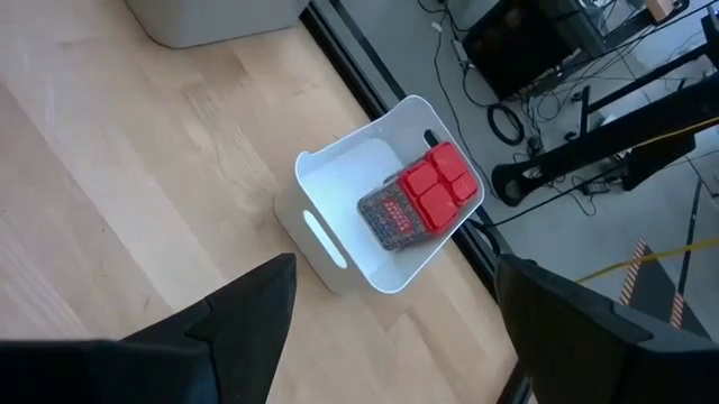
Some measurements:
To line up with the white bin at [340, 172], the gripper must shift left.
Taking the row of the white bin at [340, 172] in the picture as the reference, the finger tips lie below it.
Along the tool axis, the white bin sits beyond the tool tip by 29.3 cm.
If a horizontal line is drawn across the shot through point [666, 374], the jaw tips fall above it.
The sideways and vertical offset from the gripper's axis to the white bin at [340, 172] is 3.5 cm to the left and 5.3 cm down.
